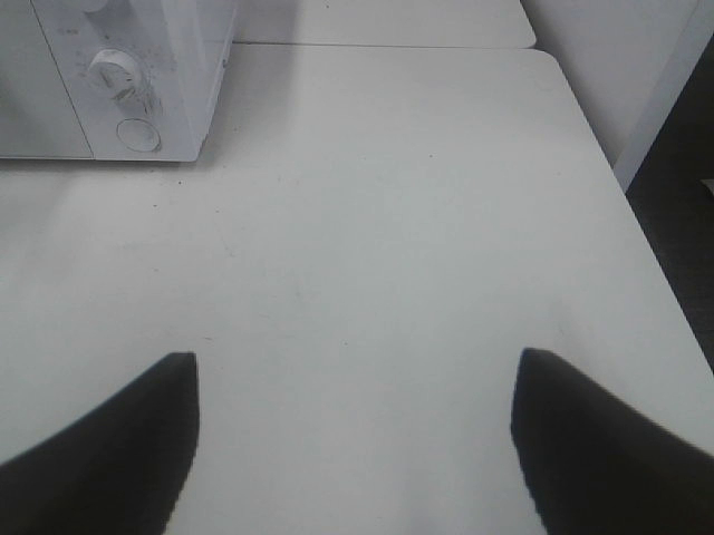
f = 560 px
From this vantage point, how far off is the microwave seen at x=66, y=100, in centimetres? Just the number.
46.4
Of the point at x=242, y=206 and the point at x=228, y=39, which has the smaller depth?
point at x=242, y=206
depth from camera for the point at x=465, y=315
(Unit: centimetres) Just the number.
42.2
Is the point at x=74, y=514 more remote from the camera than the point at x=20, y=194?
No
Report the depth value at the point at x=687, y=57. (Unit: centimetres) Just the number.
49.8
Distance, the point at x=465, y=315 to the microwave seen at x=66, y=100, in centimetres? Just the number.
36.8
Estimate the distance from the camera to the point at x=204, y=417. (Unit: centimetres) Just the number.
36.5
